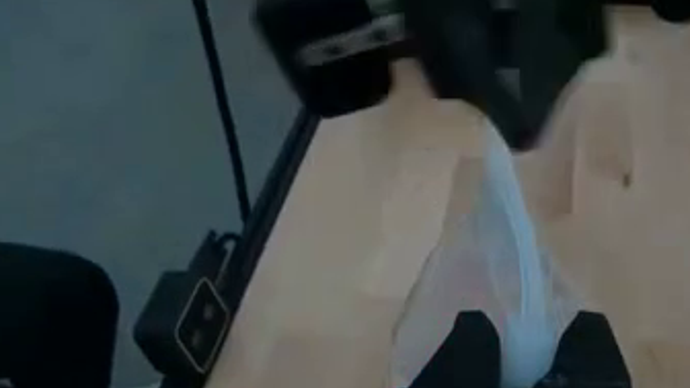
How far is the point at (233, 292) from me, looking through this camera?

44.6 cm

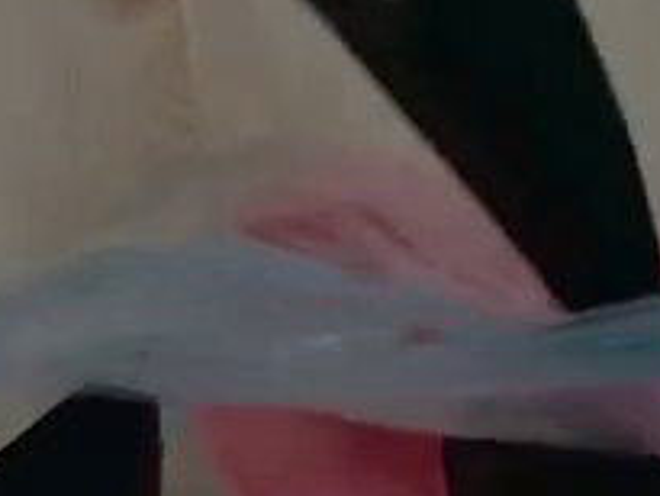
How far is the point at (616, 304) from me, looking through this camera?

9.2 cm

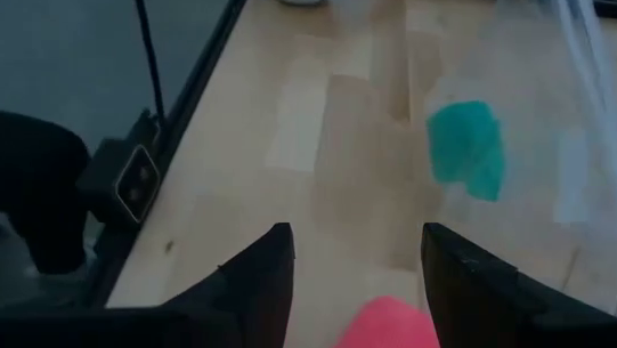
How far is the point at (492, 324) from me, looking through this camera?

6.5 cm

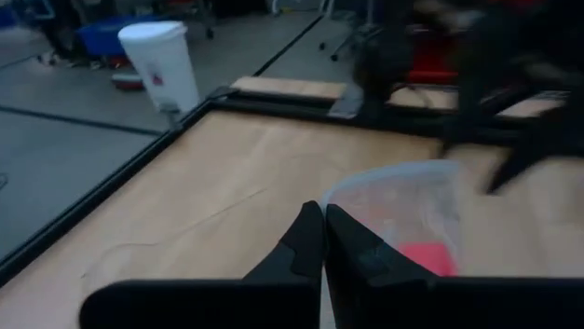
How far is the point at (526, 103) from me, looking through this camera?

55.7 cm

